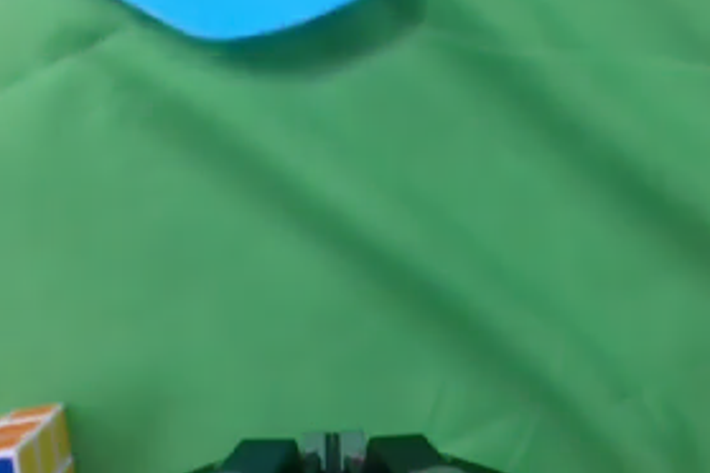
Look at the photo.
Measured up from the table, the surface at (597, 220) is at 0 cm.
